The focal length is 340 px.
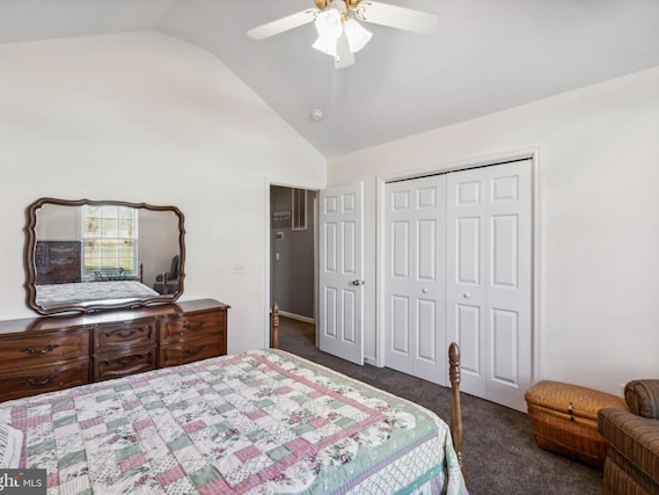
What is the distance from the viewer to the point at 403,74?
2.76 m

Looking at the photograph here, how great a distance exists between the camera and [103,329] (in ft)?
8.03

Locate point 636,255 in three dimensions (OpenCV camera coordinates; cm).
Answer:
(196, 5, 213)

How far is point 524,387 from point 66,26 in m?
4.33

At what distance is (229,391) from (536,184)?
2.50m

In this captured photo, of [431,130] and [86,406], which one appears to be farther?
[431,130]

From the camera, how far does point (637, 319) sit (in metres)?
2.13

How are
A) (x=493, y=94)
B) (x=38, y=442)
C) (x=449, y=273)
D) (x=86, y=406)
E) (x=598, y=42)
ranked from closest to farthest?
(x=38, y=442) < (x=86, y=406) < (x=598, y=42) < (x=493, y=94) < (x=449, y=273)

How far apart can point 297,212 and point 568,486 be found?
4.91 meters

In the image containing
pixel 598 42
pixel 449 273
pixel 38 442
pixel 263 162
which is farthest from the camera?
pixel 263 162

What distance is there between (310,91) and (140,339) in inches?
104

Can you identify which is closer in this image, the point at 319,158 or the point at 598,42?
the point at 598,42

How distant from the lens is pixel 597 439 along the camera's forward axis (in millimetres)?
1913

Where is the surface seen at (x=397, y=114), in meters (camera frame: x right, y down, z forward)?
(0.64, -1.25, 3.17)

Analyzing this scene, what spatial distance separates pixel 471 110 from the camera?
283 cm

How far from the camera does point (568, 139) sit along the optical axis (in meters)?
2.38

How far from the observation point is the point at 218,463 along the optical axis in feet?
3.51

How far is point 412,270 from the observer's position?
339 centimetres

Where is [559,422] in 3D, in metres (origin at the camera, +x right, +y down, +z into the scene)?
(1.41, 1.07, 2.04)

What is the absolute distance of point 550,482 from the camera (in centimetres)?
187

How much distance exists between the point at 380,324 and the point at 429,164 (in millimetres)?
1738

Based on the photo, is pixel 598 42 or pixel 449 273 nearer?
pixel 598 42

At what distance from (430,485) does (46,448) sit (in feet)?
4.42
